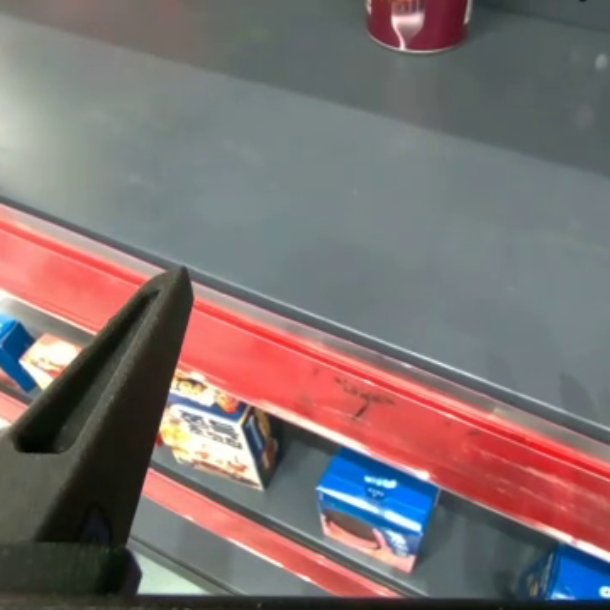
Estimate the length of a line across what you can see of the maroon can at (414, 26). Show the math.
Physical size ≈ 7.4 cm
Edges: (368, 26), (466, 26)
Size in pixels = 466 - 368 = 98 px
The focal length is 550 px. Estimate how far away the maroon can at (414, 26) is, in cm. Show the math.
Distance from the camera = focal length × physical size / size in pixels = 550 × 7.4 / 98 = 41.5 cm
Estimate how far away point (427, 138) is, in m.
0.333
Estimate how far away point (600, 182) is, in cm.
30.9
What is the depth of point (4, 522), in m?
0.066
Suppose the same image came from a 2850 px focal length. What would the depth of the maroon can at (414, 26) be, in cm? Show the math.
Distance from the camera = focal length × physical size / size in pixels = 2850 × 7.4 / 98 = 215.2 cm
